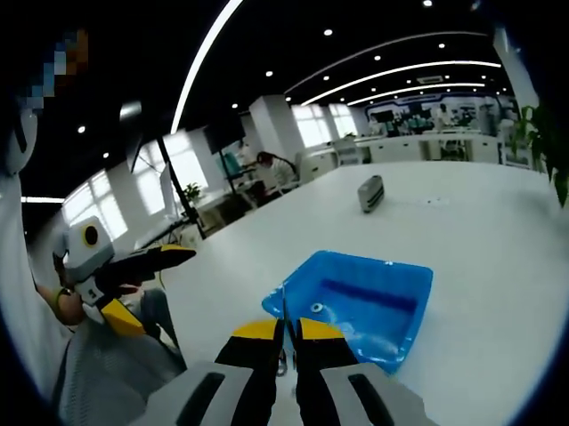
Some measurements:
[request] Pick the farther one: pixel (267, 77) or pixel (188, 268).
[reply] pixel (267, 77)
[request] I'd like the distance from the camera to pixel (127, 230). Measure in centimetres.
[reply] 309.7
[request] Which of pixel (207, 169) or pixel (164, 195) is the shorter distance from the camera?
[reply] pixel (164, 195)
[request] Report the depth value at pixel (373, 351). Measure in centimetres.
[reply] 13.7
[request] Next, the distance between pixel (207, 169) and pixel (373, 351). Measure in centimetres.
[reply] 464.9
[request] For this image, determine the depth of pixel (420, 181). Measure in centimetres.
[reply] 52.6
